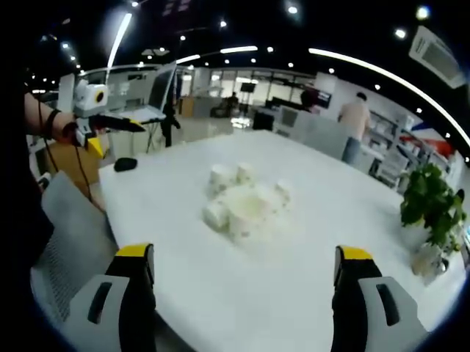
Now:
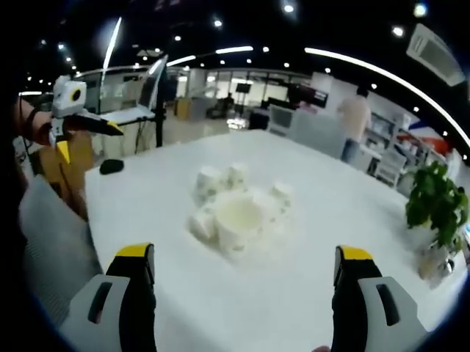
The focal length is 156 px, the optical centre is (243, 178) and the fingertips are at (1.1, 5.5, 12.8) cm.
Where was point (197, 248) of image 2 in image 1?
[210, 235]
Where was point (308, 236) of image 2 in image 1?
[306, 229]
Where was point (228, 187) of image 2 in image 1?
[236, 183]
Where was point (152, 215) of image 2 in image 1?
[168, 208]
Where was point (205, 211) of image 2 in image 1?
[218, 203]
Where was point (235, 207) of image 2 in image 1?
[243, 199]
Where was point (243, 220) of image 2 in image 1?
[250, 210]
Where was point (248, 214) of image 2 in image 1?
[254, 205]
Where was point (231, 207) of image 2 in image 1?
[240, 200]
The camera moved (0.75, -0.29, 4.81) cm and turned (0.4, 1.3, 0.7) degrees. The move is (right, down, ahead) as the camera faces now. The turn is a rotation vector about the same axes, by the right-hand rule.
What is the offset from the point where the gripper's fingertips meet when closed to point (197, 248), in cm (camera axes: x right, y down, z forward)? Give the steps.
In image 1: (210, 235)
Lens distortion: too large to triangulate
Estimated depth ≈ 24.4 cm
Right of the camera ≈ -7.9 cm
Down from the camera ≈ 12.2 cm
From the fingertips = (right, down, depth) - fingertips = (-7.9, 12.2, 24.4) - (1.1, 5.5, 12.8) = (-9.0, 6.7, 11.6) cm
Between the fingers? no
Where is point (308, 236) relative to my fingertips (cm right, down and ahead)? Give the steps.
In image 1: (306, 229)
Lens distortion: too large to triangulate
Estimated depth ≈ 30.7 cm
Right of the camera ≈ 14.4 cm
Down from the camera ≈ 12.9 cm
From the fingertips = (right, down, depth) - fingertips = (14.4, 12.9, 30.7) - (1.1, 5.5, 12.8) = (13.3, 7.4, 17.9) cm
Between the fingers? no
